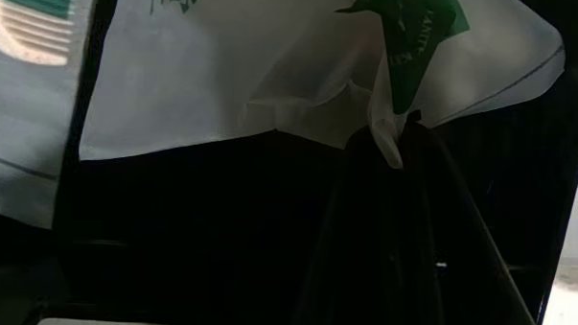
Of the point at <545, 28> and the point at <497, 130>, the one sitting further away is the point at <497, 130>.
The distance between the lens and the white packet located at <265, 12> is 14.3cm.
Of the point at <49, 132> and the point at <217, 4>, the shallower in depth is the point at <217, 4>.
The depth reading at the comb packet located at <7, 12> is 15.2cm.
